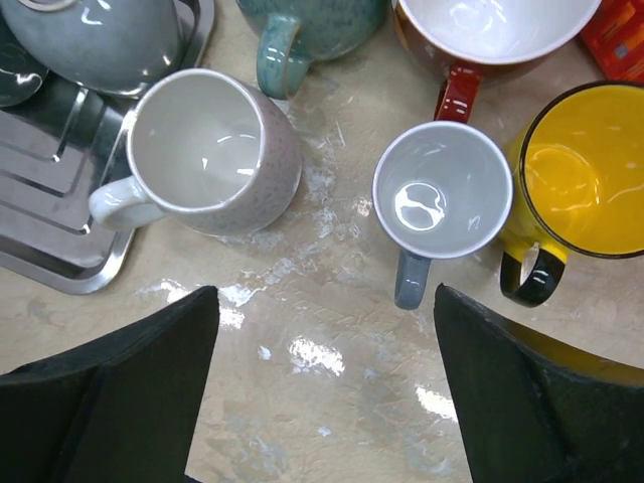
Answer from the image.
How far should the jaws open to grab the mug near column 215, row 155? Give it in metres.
0.098
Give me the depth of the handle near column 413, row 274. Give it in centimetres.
21.4
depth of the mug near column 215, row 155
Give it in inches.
11.7
